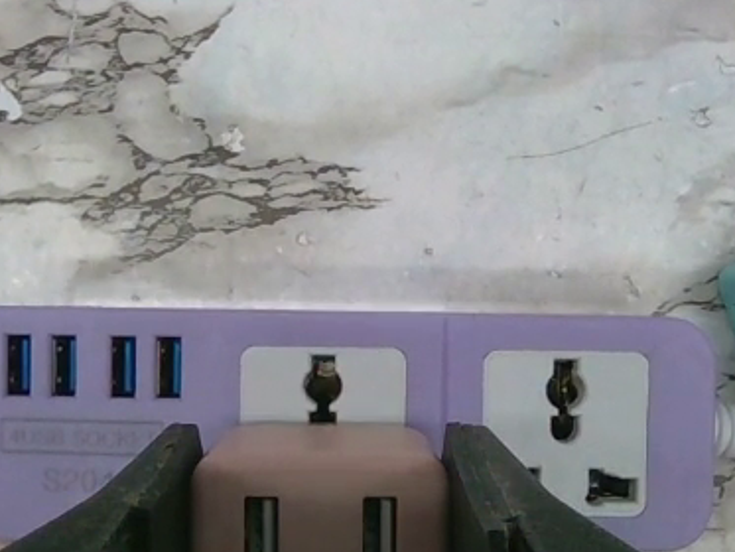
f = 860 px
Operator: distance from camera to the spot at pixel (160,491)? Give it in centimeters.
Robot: Roughly 10.8 cm.
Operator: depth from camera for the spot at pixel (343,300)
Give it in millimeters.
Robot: It's 205 mm away.
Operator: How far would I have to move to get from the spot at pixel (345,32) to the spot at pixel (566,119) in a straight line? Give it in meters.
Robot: Straight line: 0.057 m.
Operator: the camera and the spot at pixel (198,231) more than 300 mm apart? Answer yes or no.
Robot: No.
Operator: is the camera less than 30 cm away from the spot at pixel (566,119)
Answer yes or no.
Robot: Yes.
